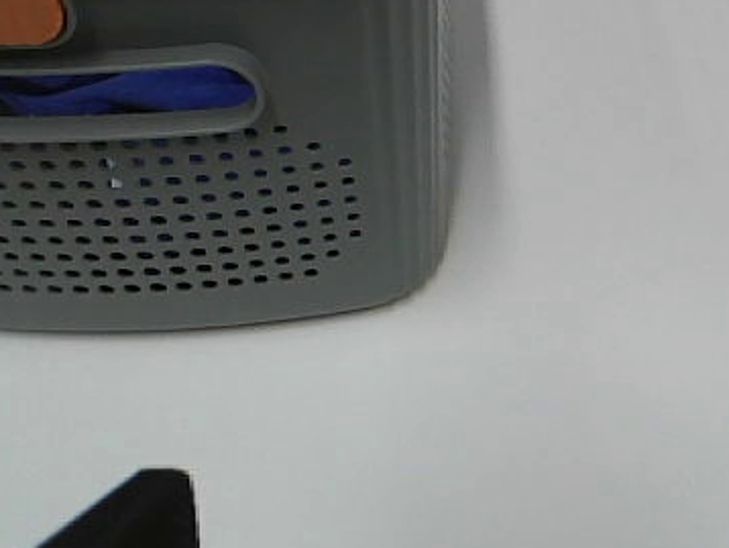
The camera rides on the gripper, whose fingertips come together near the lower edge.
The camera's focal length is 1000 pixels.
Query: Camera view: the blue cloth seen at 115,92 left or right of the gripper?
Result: I'd say left.
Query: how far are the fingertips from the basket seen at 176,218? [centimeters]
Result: 29.0 cm, roughly.
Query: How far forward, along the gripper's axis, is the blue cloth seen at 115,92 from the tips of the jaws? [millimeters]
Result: That'd be 230 mm.
